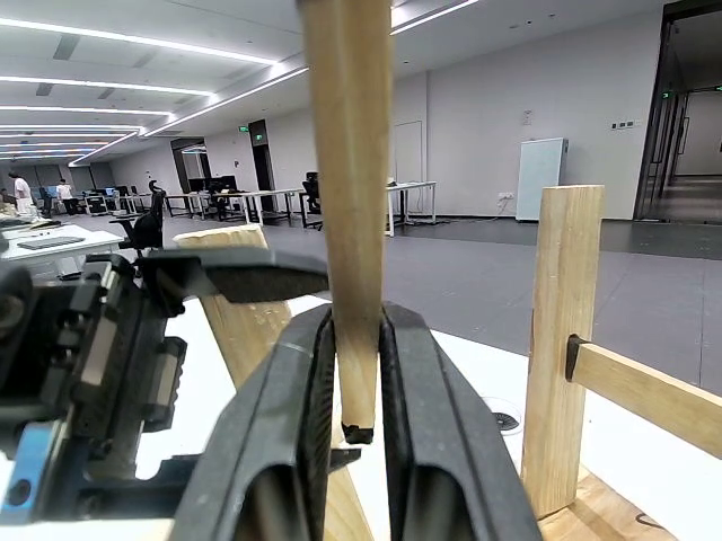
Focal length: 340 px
Prompt: In this picture, how far from the camera is the spot at (302, 388)?
A) 6cm B) 13cm
Response: A)

Prompt: In this picture, how far from the camera is the spot at (290, 395)?
A) 4cm B) 6cm C) 16cm D) 10cm
Response: B)

Prompt: In this picture, how far from the camera is the spot at (446, 390)?
A) 12cm B) 6cm C) 3cm
Response: B)

Prompt: In this picture, how far from the camera is the spot at (42, 512)?
A) 8cm B) 14cm C) 23cm D) 5cm
Response: A)

Prompt: In this picture, how far from the camera is the spot at (364, 374)?
A) 10cm B) 5cm
Response: A)

Prompt: In this picture, how far from the camera is the spot at (103, 337)?
A) 11cm B) 22cm C) 5cm
Response: A)

